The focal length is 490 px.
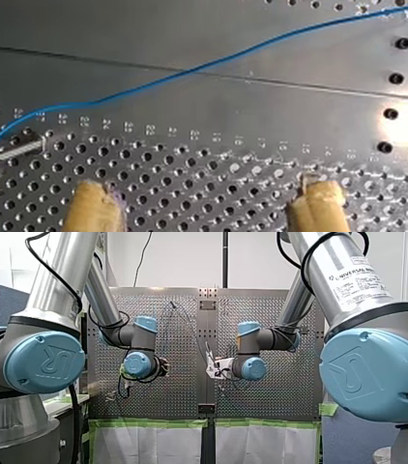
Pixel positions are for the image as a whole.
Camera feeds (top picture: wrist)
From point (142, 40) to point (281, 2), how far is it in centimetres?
12.5

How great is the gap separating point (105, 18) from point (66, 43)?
0.136ft

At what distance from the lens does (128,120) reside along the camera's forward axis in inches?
17.39

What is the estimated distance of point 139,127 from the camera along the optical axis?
0.442 metres

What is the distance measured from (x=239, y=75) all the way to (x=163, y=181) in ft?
0.387

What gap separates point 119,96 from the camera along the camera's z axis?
0.429 m

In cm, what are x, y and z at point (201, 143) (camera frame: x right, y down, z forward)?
(-0.2, 2.5, 44.1)

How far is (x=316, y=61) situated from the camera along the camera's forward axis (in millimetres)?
431

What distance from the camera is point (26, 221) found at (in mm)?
452

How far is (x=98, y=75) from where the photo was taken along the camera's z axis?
0.439m

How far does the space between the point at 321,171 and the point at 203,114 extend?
0.384ft

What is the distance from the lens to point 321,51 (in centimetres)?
43.0

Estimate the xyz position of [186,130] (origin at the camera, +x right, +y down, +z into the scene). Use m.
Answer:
(-0.015, 0.013, 0.441)

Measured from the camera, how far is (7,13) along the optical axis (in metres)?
0.437
